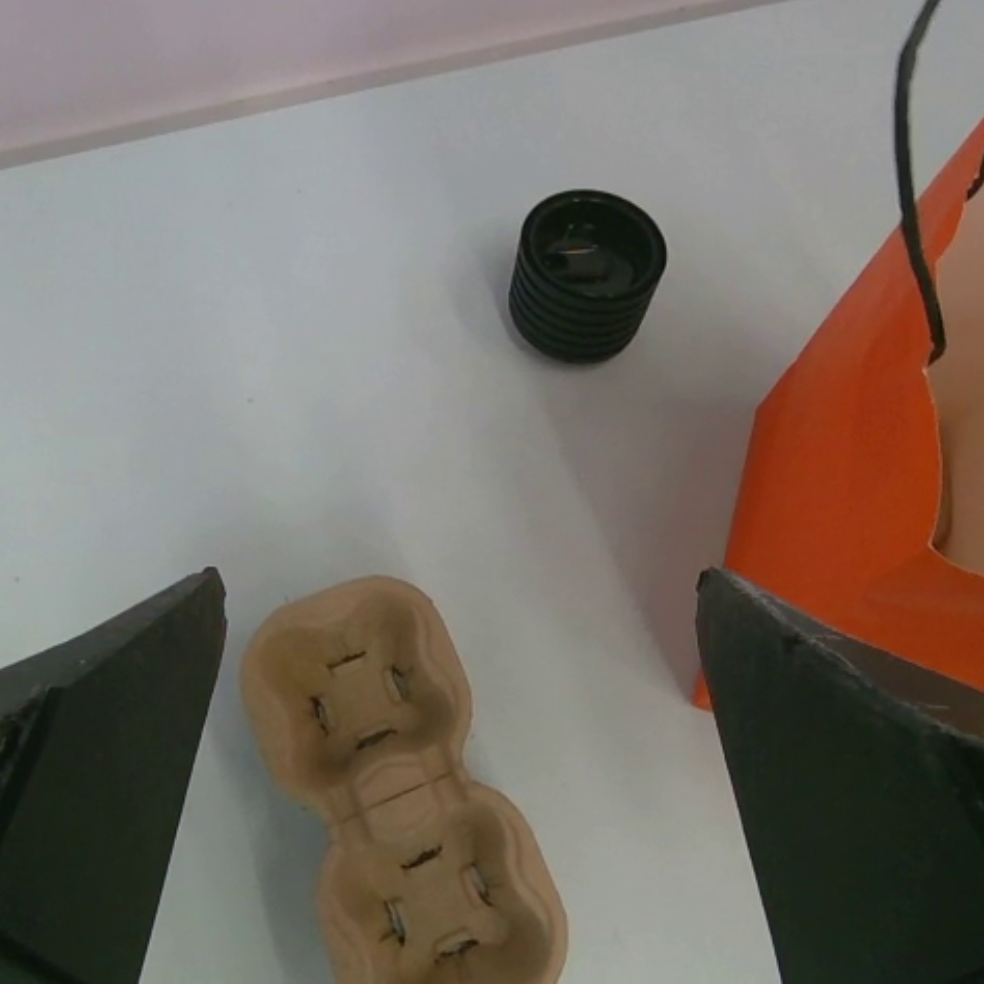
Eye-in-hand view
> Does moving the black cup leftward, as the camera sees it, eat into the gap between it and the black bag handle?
No
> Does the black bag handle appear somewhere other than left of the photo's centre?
Yes
